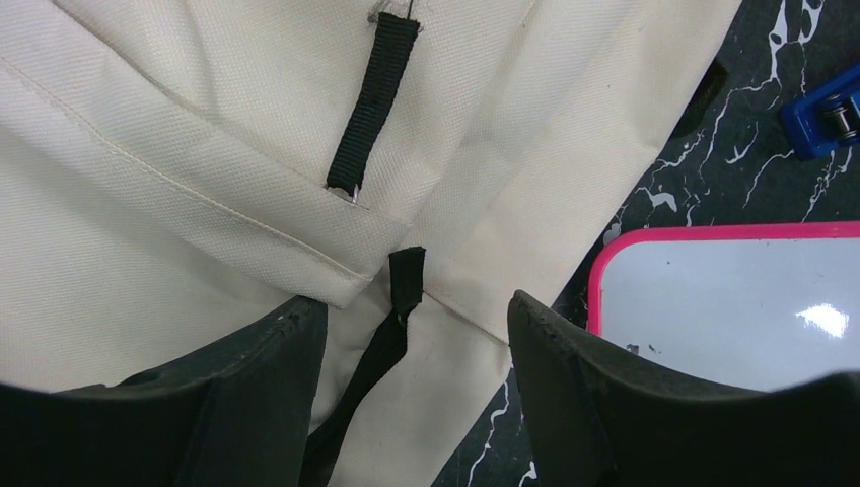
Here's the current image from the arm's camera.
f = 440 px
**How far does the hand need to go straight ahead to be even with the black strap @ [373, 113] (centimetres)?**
2.5 cm from the fingertips.

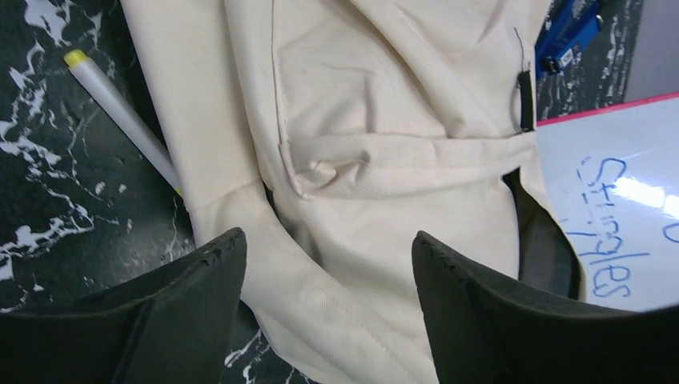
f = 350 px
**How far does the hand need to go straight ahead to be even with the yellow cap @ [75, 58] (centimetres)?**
9.4 cm from the fingertips.

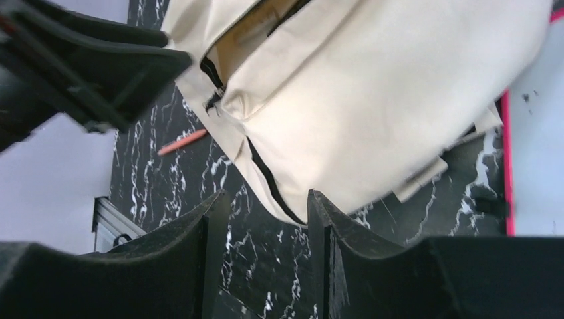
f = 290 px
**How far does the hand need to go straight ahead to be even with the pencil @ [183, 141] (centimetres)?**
27.2 cm from the fingertips.

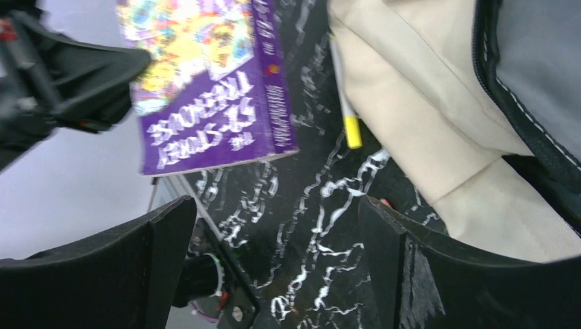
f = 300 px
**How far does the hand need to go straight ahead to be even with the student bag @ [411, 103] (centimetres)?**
10.7 cm from the fingertips.

